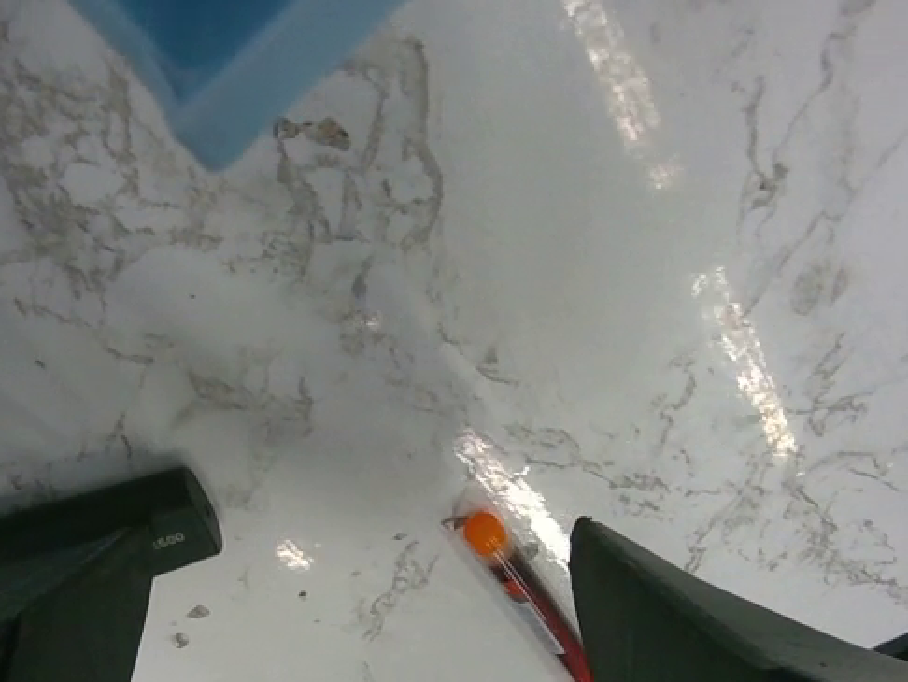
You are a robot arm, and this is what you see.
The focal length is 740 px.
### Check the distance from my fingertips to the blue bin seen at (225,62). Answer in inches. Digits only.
4.4

